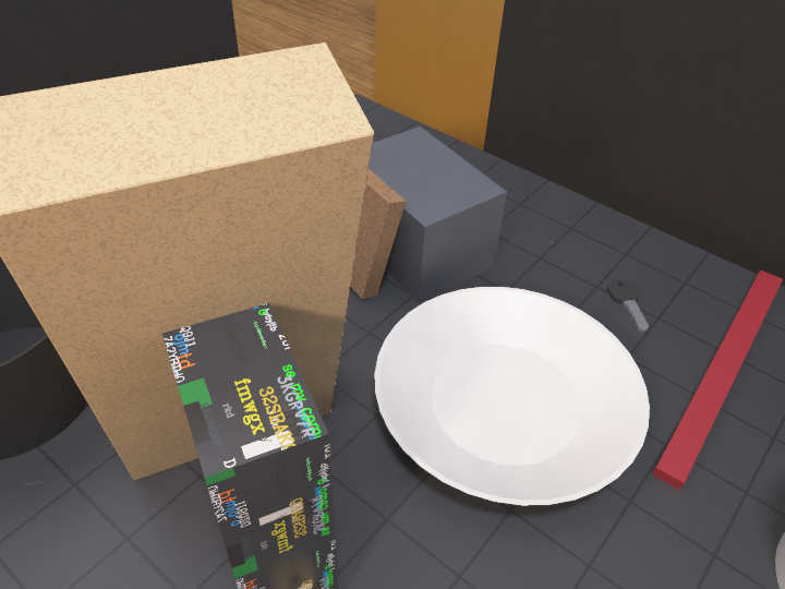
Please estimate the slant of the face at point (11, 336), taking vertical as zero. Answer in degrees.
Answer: Approximately 89 deg.
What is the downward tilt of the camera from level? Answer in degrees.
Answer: Approximately 45 deg.
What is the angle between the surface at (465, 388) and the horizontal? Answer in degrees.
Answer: Approximately 0 deg.
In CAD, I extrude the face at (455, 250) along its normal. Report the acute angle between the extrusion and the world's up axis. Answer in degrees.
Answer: Approximately 90 deg.
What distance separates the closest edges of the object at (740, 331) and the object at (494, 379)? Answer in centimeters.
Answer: Approximately 2 centimeters.
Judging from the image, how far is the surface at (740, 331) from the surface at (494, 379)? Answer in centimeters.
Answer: Approximately 17 centimeters.
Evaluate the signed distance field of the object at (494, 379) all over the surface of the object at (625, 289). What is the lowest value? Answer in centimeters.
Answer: Approximately 4 centimeters.
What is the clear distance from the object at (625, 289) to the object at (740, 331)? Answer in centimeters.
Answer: Approximately 4 centimeters.
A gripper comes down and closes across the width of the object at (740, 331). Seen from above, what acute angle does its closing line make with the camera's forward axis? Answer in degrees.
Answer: Approximately 54 deg.
